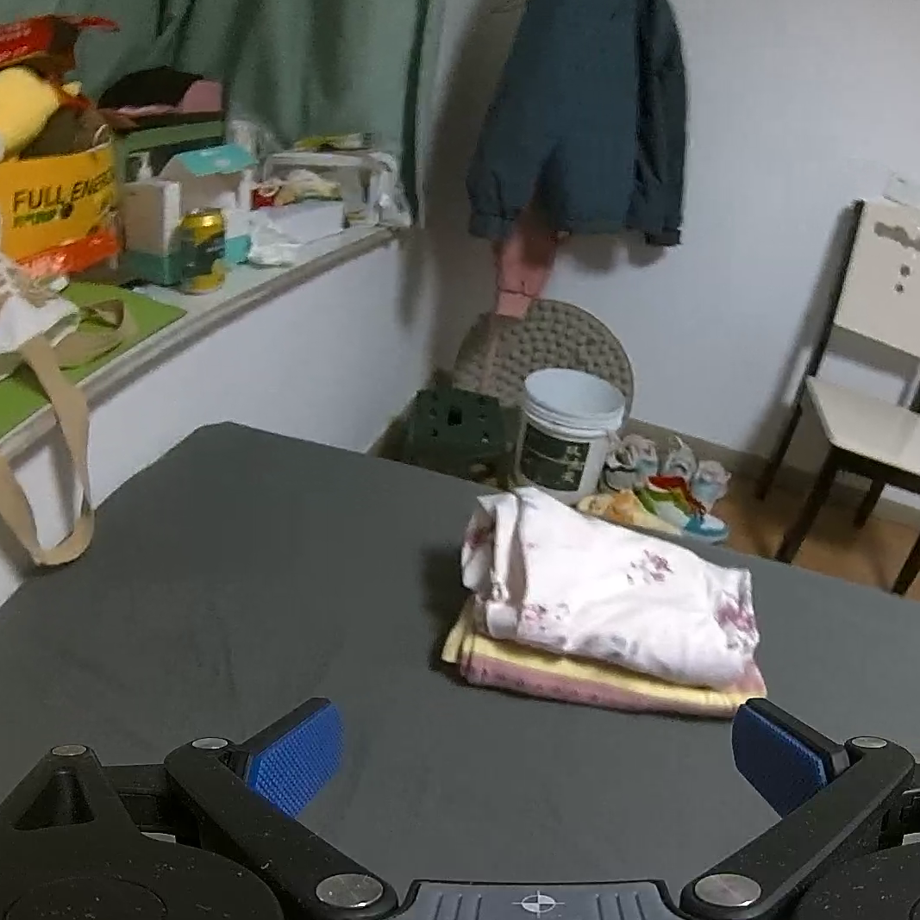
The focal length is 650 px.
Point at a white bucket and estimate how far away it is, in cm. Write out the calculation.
Position in the image: (574, 413)
Edges: (523, 417), (607, 450)
Span in the image = √((607 − 523)² + (450 − 417)²) = 90 px
Real span ≈ 20.8 cm
Depth = focal length × real span ÷ span in the image = 650 × 20.8 ÷ 90 = 150.2 cm
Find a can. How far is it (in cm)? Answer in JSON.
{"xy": [201, 230], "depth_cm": 66.0}
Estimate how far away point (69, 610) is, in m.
0.481
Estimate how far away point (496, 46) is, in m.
1.189
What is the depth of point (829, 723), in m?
0.545
